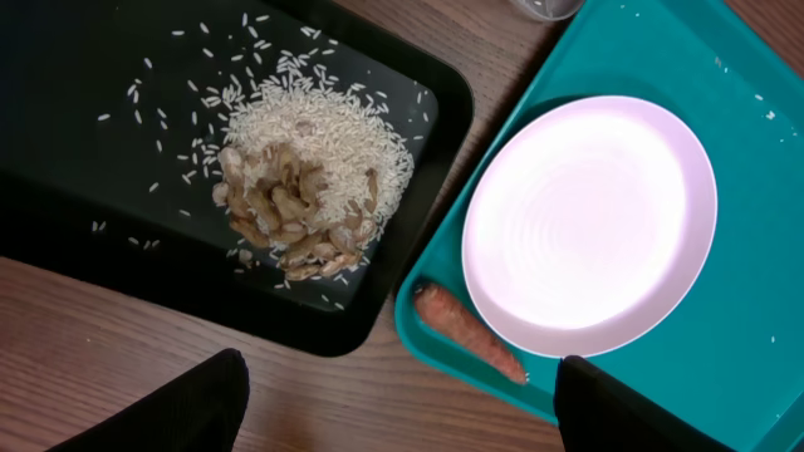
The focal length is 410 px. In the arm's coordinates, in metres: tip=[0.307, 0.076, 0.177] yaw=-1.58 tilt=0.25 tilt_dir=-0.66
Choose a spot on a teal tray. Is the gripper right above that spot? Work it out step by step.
Teal tray: at (671, 52)
Going straight down, the gripper lands at: (359, 214)
Offset right in the picture ≈ 0.208 m
Offset up in the picture ≈ 0.105 m
Picture right, in the arm's axes = (cos(yaw), sin(yaw)) = (cos(-1.58), sin(-1.58)) = (-0.009, -1.000)
Picture up, in the arm's axes = (-sin(yaw), cos(yaw)) = (1.000, -0.009)
Move = offset right × picture right + offset up × picture up = 0.208 × (-0.009, -1.000) + 0.105 × (1.000, -0.009) = (0.103, -0.209) m
Goal = tip + move = (0.307, 0.076) + (0.103, -0.209) = (0.410, -0.133) m
Length of the move = √(0.103² + (-0.209)²) = 0.233 m
Lined up (within 0.02 m)? 0.233 ≥ 0.02, so no
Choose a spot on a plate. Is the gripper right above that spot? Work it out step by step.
Plate: at (593, 214)
Going straight down, the gripper lands at: (359, 214)
Offset right in the picture ≈ 0.165 m
Offset up in the picture ≈ -0.004 m
Picture right, in the arm's axes = (cos(yaw), sin(yaw)) = (cos(-1.58), sin(-1.58)) = (-0.009, -1.000)
Picture up, in the arm's axes = (-sin(yaw), cos(yaw)) = (1.000, -0.009)
Move = offset right × picture right + offset up × picture up = 0.165 × (-0.009, -1.000) + (-0.004) × (1.000, -0.009) = (-0.005, -0.165) m
Goal = tip + move = (0.307, 0.076) + (-0.005, -0.165) = (0.302, -0.089) m
Length of the move = √((-0.005)² + (-0.165)²) = 0.165 m
Lined up (within 0.02 m)? 0.165 ≥ 0.02, so no
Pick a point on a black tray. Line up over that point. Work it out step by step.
Black tray: at (82, 165)
Going straight down, the gripper lands at: (359, 214)
Offset right in the picture ≈ -0.161 m
Offset up in the picture ≈ 0.030 m
Picture right, in the arm's axes = (cos(yaw), sin(yaw)) = (cos(-1.58), sin(-1.58)) = (-0.009, -1.000)
Picture up, in the arm's axes = (-sin(yaw), cos(yaw)) = (1.000, -0.009)
Move = offset right × picture right + offset up × picture up = -0.161 × (-0.009, -1.000) + 0.030 × (1.000, -0.009) = (0.031, 0.161) m
Goal = tip + move = (0.307, 0.076) + (0.031, 0.161) = (0.338, 0.237) m
Length of the move = √(0.031² + 0.161²) = 0.164 m
Already lined up (within 0.02 m)? 0.164 ≥ 0.02, so no
